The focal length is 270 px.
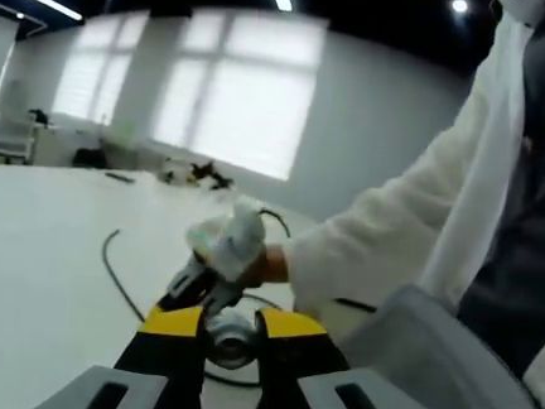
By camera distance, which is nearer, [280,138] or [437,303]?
[437,303]

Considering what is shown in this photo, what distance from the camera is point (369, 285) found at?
307mm

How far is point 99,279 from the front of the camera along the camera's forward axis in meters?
0.41

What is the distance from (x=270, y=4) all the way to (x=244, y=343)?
303.2cm

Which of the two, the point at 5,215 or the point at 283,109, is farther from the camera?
the point at 283,109

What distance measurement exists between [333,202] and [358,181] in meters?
0.30

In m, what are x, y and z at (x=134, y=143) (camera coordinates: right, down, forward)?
(-1.380, -0.615, 2.379)

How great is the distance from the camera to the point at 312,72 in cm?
227.5

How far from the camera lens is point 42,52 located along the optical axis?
8.836ft

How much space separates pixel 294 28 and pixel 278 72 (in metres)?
0.53

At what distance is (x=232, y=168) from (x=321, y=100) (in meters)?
1.05

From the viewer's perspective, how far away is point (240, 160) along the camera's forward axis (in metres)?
2.46

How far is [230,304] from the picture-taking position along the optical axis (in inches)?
11.56

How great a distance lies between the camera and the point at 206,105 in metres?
2.45

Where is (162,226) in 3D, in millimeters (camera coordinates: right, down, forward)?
(-352, 74, 803)

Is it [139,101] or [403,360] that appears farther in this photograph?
[139,101]

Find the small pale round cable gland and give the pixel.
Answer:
(228, 336)

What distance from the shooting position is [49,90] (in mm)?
2722
